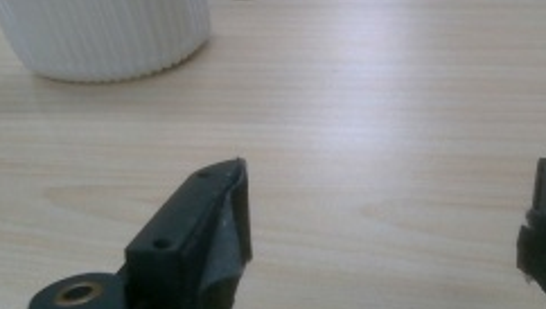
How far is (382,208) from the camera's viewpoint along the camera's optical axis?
0.20 meters

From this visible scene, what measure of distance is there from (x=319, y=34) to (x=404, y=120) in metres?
0.12

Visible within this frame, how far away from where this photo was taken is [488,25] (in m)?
0.32

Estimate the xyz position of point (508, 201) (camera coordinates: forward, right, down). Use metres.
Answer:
(0.193, 0.098, 0.020)

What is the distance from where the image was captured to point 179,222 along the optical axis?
79mm

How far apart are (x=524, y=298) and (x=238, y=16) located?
0.964ft

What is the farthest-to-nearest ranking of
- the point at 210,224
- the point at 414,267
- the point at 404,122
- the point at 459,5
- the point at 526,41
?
1. the point at 459,5
2. the point at 526,41
3. the point at 404,122
4. the point at 414,267
5. the point at 210,224

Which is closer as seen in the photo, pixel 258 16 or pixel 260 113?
pixel 260 113

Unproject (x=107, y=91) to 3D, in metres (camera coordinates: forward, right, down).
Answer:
(0.314, -0.098, -0.038)

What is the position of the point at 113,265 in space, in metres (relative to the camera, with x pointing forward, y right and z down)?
(0.200, -0.060, 0.043)

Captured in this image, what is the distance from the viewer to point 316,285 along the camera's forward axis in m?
0.18

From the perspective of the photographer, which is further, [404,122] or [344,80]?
[344,80]

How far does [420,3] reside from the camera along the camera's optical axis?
363 millimetres

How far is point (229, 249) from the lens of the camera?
0.09m

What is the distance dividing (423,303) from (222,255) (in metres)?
0.10

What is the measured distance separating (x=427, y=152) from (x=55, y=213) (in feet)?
0.56

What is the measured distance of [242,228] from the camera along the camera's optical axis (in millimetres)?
100

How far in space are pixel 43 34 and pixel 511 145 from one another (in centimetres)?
26.3

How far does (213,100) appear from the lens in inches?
11.34

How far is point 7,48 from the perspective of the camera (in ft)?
1.26

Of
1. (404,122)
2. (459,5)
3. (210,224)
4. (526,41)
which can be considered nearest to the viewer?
(210,224)

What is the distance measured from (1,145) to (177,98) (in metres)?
0.09

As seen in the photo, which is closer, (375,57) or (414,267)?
(414,267)
